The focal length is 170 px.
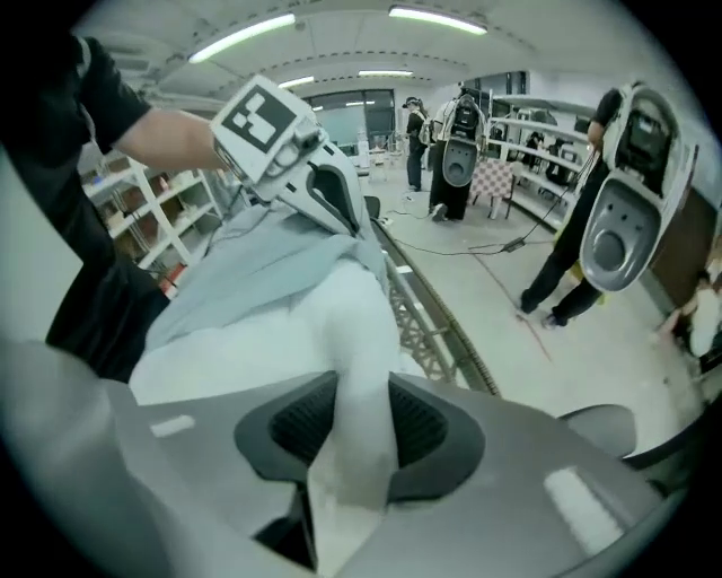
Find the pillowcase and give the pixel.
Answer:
(261, 265)

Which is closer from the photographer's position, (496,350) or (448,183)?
(496,350)

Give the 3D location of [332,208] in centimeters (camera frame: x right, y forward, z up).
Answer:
(-3.4, 19.1, 9.8)

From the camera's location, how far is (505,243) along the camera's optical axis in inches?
59.68

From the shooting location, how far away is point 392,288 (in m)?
0.356

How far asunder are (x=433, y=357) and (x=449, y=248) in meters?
1.558

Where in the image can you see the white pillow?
(337, 329)

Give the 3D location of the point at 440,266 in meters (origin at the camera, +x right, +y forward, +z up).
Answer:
(0.680, 1.368, 0.195)

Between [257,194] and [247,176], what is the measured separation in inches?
1.09

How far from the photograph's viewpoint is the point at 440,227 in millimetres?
1805

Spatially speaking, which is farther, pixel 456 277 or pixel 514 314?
pixel 456 277

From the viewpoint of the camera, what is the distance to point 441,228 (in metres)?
1.783

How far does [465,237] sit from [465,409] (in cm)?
201.1

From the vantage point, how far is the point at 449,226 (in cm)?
180.9

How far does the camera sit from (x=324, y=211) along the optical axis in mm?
184

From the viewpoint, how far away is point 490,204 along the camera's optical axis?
2207mm

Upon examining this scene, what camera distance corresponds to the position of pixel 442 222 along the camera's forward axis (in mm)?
1868

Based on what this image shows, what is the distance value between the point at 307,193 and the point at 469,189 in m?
2.182

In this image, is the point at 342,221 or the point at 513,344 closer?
the point at 342,221
